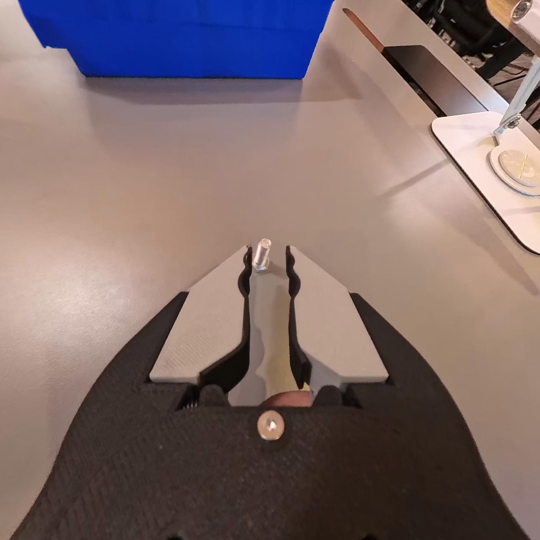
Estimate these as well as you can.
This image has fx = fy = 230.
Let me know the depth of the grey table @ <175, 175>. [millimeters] 219 mm
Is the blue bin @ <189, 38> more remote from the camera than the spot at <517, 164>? no
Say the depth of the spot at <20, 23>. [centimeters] 25.9 cm
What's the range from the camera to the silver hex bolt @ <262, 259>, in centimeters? 17.8 cm
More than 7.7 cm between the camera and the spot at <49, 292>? yes
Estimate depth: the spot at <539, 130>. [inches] 64.8 in
